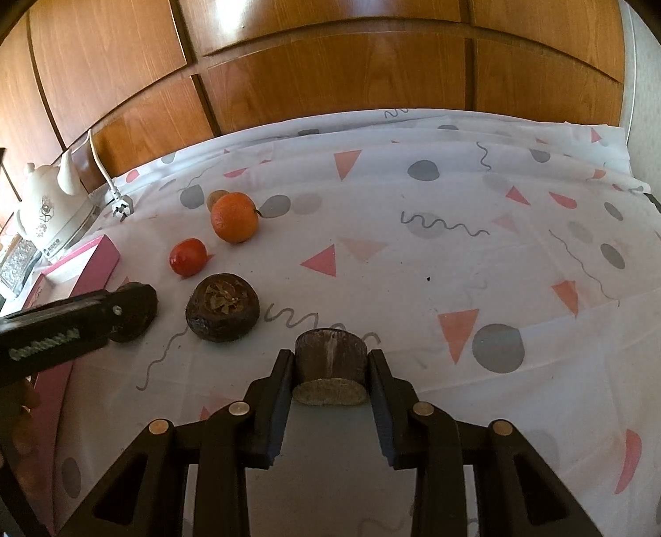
Input: the smaller cut fruit at (x=330, y=367) vs pixel (x=197, y=262), which is further away
Output: pixel (x=197, y=262)
Input: Report the depth value at pixel (x=118, y=227). In metres, please. Number only.
Output: 0.255
Input: Report the depth value at pixel (x=346, y=457). In metres, please. Number only.
Output: 0.092
